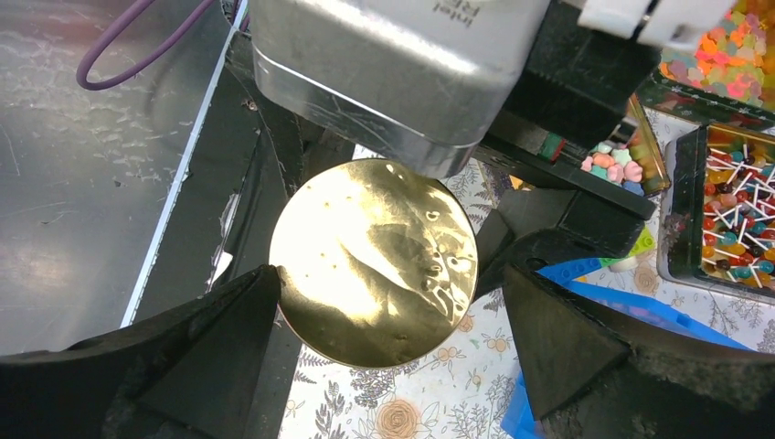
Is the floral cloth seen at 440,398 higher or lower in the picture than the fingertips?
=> lower
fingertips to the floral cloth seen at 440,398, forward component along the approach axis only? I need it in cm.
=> 3.7 cm
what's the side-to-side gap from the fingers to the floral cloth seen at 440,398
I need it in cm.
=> 4.9 cm to the right
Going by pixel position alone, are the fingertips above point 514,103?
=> no
